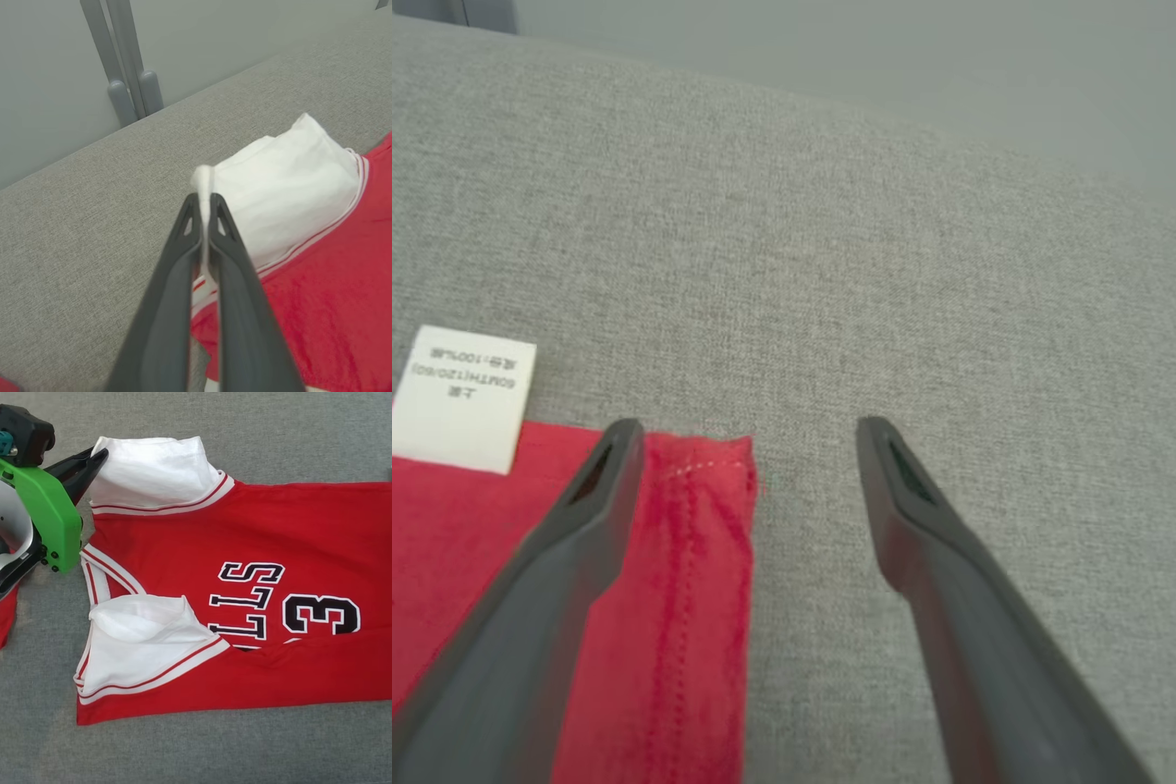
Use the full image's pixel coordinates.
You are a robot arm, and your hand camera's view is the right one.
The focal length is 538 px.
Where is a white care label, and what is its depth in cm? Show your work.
Pixel: (457, 396)
Edge pixels: (446, 464), (470, 332)
Size in the image = √((470 − 446)² + (464 − 332)²) = 134 px
True size ≈ 3.1 cm
Distance = focal length × true size / size in the image = 538 × 3.1 / 134 = 12.4 cm
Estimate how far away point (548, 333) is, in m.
0.145
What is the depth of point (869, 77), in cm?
48.6
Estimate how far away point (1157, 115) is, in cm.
48.7
